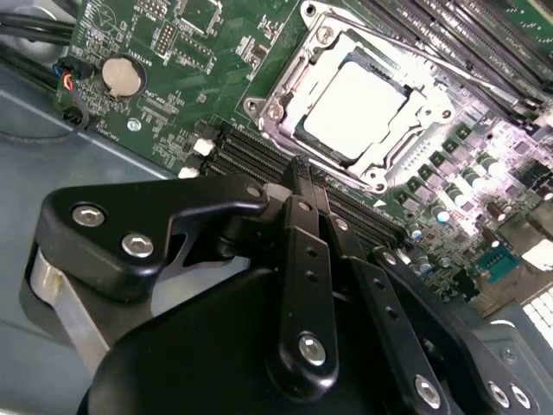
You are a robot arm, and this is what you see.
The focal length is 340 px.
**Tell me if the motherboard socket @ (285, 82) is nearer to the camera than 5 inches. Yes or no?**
no

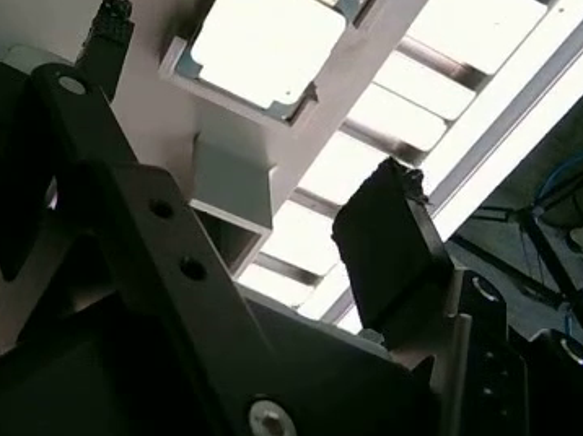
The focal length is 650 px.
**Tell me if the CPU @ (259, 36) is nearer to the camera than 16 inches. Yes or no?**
yes

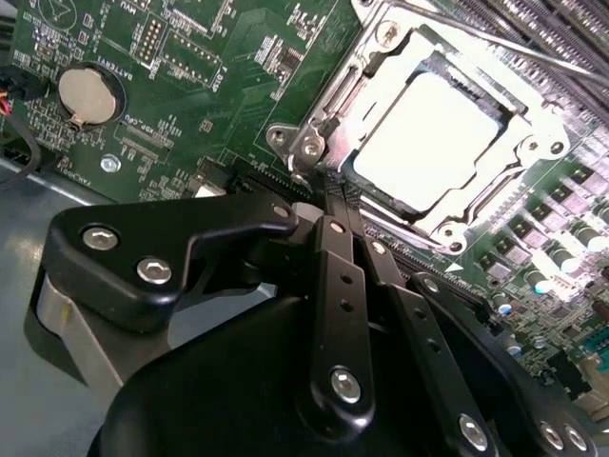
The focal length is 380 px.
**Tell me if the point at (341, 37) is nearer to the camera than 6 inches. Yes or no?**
yes

